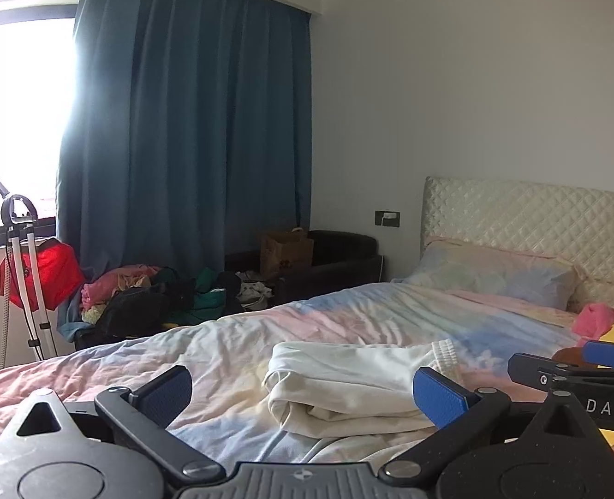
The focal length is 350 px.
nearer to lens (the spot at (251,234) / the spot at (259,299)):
The spot at (259,299).
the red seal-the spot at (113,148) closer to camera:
Not in view.
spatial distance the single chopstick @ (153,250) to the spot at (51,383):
Not in frame.
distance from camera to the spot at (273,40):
2.05 m.
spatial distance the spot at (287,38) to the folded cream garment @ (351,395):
2.38 m.
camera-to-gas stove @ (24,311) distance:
Gas stove not visible.
